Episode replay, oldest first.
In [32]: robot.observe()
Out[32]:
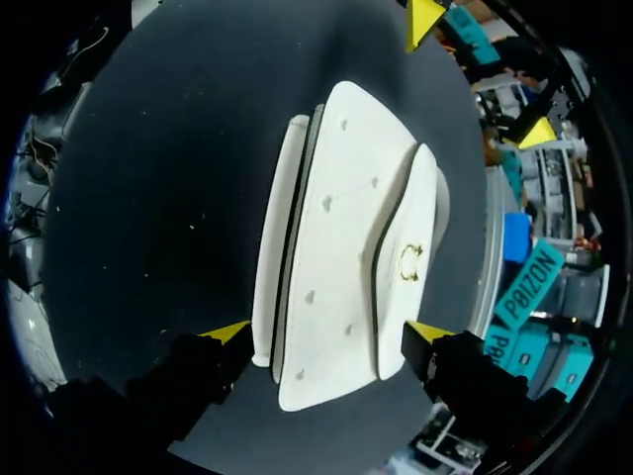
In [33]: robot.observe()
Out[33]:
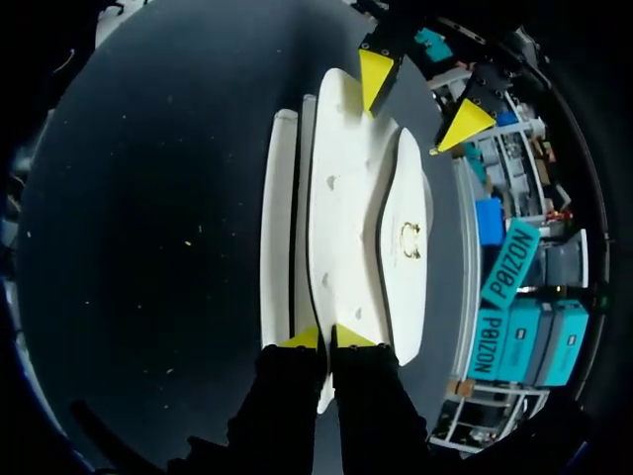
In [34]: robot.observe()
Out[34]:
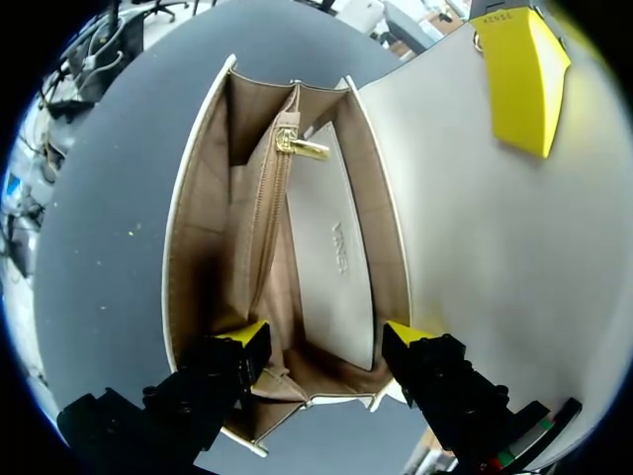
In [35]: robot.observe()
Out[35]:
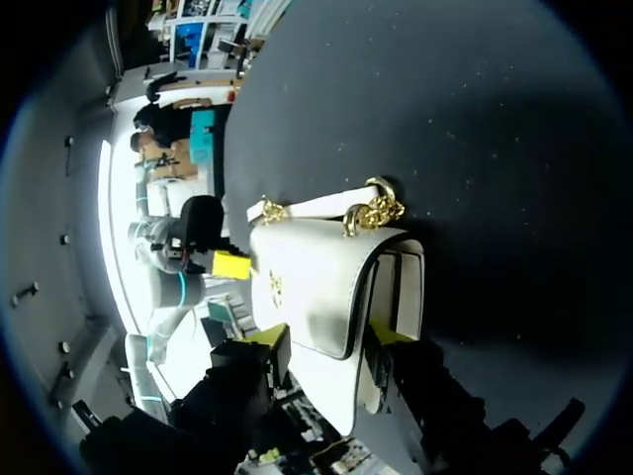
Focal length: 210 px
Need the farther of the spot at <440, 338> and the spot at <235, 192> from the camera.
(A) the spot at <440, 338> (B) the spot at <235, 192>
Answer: B
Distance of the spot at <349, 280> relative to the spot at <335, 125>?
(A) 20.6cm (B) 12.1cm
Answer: B
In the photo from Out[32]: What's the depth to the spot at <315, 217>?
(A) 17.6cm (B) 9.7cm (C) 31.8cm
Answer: B
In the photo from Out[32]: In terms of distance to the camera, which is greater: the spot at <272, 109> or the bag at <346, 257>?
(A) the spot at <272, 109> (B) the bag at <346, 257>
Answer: A
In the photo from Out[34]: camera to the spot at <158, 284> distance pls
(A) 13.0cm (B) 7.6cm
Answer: A
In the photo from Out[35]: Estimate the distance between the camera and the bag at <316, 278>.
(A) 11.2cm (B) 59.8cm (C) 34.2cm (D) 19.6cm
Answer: A
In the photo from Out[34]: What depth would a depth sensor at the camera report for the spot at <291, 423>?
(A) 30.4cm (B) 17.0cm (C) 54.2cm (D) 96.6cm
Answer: B
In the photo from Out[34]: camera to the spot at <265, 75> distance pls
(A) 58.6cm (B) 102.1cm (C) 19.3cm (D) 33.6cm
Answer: C
